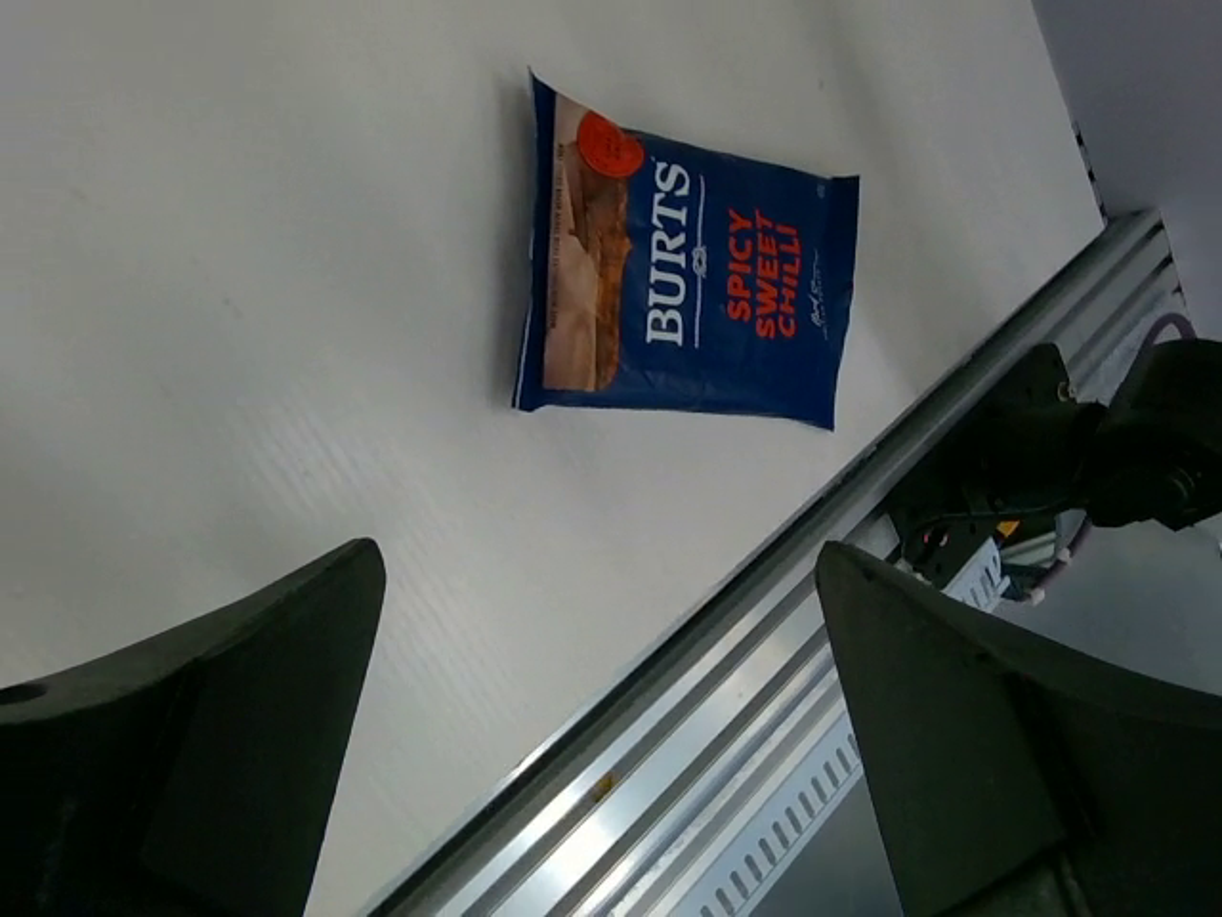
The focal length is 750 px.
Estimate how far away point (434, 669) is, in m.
0.29
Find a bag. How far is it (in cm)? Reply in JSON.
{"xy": [694, 281], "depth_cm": 33.3}
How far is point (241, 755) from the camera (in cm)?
9.2
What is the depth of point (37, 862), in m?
0.06
